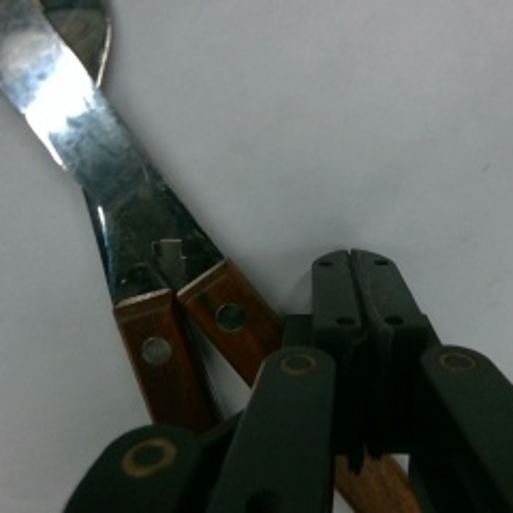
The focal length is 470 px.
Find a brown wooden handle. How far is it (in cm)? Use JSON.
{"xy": [165, 360], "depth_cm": 8.4}
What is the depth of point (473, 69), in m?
0.106
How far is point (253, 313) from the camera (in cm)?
8.7
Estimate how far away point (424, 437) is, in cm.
6.9
